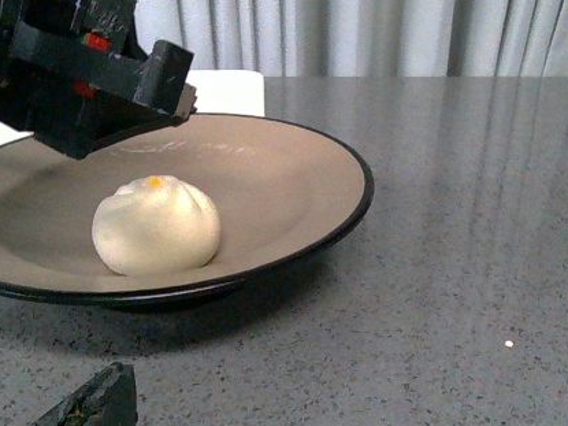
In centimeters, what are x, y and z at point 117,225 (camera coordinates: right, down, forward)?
(-7.5, 0.6, 24.7)

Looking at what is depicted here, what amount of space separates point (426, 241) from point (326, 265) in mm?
67

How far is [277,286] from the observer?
279 mm

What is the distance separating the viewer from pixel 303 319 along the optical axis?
0.833 ft

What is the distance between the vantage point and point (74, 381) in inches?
8.61

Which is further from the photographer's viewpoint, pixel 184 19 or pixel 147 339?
pixel 184 19

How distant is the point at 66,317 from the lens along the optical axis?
258mm

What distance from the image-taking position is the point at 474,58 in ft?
2.34

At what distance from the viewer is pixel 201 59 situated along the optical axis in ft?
2.33

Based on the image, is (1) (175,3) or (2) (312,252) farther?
(1) (175,3)

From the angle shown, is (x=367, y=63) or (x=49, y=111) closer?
(x=49, y=111)

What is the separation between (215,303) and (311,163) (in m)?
0.11

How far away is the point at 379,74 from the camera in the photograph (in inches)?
29.27

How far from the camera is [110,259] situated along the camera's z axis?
0.26 m

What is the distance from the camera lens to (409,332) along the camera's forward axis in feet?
0.80

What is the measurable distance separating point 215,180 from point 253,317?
12.2 centimetres

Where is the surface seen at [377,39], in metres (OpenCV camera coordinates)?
(0.121, -0.225, 0.725)

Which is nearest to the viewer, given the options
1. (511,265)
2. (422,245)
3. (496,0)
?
(511,265)

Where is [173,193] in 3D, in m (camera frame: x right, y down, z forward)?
(-0.050, -0.008, 0.248)

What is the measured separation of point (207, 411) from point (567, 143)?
0.42m

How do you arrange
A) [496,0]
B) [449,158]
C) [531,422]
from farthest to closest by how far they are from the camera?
[496,0] > [449,158] > [531,422]

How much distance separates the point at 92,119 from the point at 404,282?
0.552ft

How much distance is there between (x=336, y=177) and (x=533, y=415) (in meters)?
0.15
